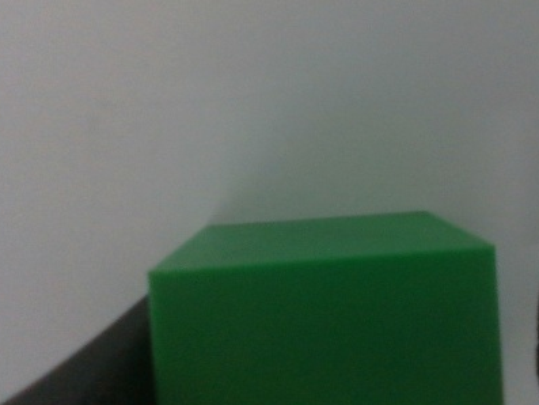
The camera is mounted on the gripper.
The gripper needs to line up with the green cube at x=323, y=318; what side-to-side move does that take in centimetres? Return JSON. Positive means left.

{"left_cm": 0.8}

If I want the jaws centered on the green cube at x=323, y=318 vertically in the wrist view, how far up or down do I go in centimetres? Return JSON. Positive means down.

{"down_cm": -1.7}

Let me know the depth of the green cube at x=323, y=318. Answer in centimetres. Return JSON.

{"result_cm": 9.3}

